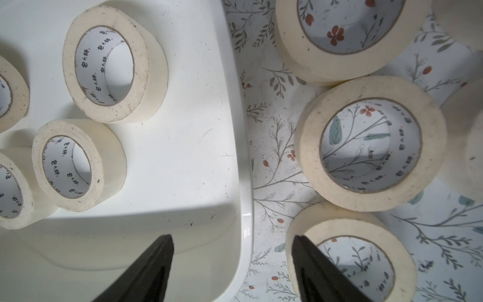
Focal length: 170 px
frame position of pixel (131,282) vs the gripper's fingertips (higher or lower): lower
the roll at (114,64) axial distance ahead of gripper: 19.0 cm
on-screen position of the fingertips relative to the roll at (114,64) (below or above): below
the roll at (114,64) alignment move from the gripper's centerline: 16.6 cm to the left, 8.0 cm up
